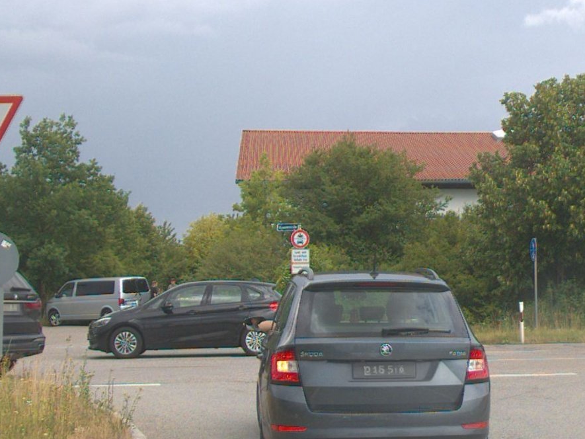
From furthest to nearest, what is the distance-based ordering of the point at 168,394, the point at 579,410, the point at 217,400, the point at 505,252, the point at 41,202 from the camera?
1. the point at 41,202
2. the point at 505,252
3. the point at 168,394
4. the point at 217,400
5. the point at 579,410

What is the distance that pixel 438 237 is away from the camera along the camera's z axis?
41.2 meters

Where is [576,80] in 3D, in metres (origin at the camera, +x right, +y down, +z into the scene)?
(9.85, -4.67, 36.54)

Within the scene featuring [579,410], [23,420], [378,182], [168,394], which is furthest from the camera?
[378,182]

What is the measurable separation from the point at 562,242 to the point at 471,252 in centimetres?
325

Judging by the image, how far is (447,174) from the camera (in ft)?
173

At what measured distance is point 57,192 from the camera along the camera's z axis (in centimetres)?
5173

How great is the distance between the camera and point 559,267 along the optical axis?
119 feet

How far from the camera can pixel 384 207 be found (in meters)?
40.6

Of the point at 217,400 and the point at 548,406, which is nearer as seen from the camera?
the point at 548,406

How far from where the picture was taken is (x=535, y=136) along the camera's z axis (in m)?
36.1

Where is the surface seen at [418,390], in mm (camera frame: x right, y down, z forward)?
(816, 1068, 6930)

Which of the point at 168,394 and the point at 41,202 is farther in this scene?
the point at 41,202

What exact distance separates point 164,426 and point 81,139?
4349cm

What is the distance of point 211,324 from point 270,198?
80.1ft

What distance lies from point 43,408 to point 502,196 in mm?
26418

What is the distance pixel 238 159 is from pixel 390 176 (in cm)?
1621

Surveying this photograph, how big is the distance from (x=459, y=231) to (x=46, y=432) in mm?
33299

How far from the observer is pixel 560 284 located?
34.2 meters

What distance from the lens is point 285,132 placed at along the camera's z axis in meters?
64.5

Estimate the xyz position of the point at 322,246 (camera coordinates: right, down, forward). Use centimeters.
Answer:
(118, 99, 4118)

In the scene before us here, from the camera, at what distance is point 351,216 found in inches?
1674

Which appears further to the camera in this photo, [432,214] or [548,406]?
[432,214]
